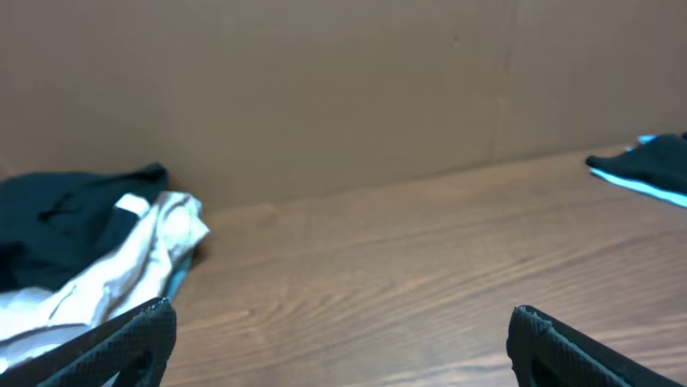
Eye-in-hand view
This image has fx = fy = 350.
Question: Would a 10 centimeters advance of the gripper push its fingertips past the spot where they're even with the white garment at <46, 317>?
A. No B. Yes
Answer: A

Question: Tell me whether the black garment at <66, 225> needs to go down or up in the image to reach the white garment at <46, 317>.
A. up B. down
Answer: B

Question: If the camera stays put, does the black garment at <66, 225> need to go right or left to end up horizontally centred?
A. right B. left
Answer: A

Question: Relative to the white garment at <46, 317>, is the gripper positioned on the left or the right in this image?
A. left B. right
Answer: B

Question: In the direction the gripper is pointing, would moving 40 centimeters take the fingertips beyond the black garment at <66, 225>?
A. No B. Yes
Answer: B

